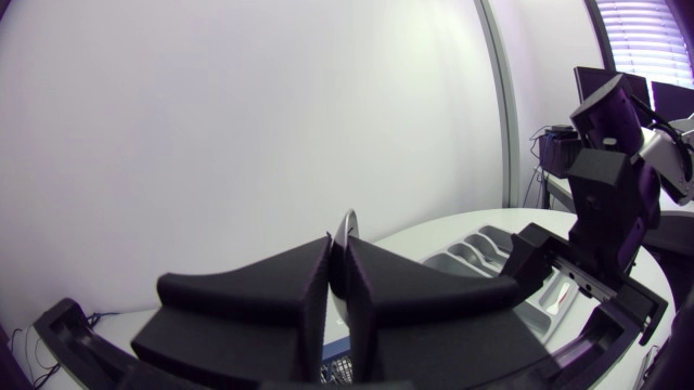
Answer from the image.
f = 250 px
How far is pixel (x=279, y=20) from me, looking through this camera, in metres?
It's about 0.60 metres away.

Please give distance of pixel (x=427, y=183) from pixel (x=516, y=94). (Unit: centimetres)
~96 centimetres

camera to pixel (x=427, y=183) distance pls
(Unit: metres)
About 0.89 metres from the camera.

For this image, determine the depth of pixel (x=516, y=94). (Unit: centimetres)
Roughly 115 centimetres from the viewpoint.

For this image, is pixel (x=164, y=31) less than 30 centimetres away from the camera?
no

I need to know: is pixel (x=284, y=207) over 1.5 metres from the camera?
no

